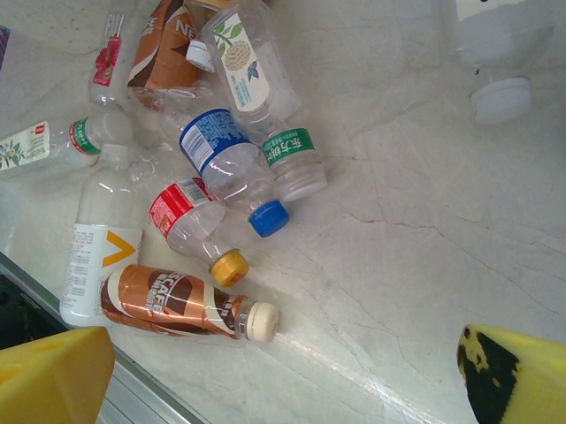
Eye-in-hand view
What's the remaining forward stroke to the blue-capped bottle seen at (223, 155) in cm?
20.6
What distance lies between the white cap seen at (500, 102) and the tips of the gripper in cm?
21.0
Should the TCP slide left or right to align with the blue-capped bottle seen at (223, 155)?
left
Where's the yellow cap seen at (231, 268) relative to the claw, left or right?
left
Forward distance along the approach axis, fingertips to the yellow cap seen at (231, 268) in cm?
16.9
Lateral shift needed to align the end effector with the white label seen at (26, 146) in cm?
left: 30.0
From the fingertips, how far forward (along the gripper axis) is the white label seen at (26, 146) in cm?
33.0
